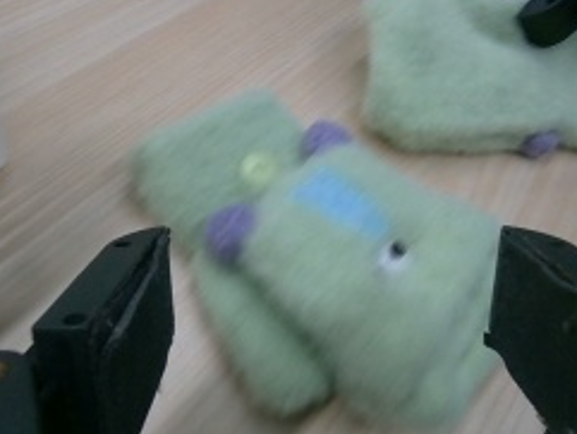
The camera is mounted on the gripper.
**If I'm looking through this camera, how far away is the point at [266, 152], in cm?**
15.9 centimetres

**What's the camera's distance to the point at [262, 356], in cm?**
13.1 centimetres

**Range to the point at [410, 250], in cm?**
13.9 centimetres

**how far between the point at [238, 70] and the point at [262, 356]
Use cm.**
11.7 centimetres

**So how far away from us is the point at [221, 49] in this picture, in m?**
0.207 metres

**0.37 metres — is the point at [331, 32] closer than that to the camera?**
yep

